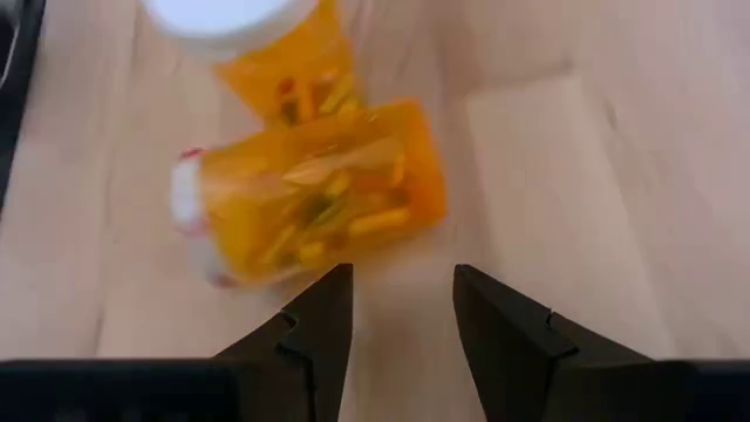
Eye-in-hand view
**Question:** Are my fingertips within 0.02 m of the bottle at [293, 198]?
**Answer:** Nope.

